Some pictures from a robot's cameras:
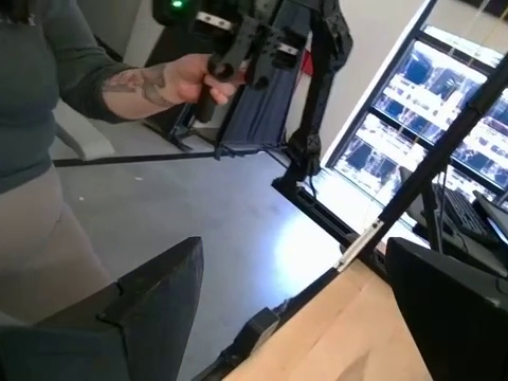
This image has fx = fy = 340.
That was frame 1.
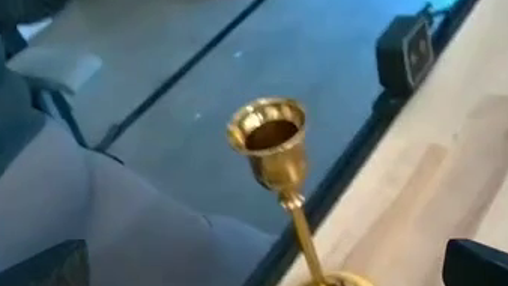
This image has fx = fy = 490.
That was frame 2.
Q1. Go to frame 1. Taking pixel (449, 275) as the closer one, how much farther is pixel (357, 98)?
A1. Depth difference is 3.55m.

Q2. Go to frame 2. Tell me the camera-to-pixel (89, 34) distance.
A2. It's 2.94m away.

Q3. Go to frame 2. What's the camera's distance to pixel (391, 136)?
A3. I'd say 0.40m.

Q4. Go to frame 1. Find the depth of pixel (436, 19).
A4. Around 3.15m.

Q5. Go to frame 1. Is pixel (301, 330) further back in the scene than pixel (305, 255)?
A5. no

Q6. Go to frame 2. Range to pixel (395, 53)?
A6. Roughly 0.40m from the viewpoint.

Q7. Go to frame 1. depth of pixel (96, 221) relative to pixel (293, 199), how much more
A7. About 0.82m.

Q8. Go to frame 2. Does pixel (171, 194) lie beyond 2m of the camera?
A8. no

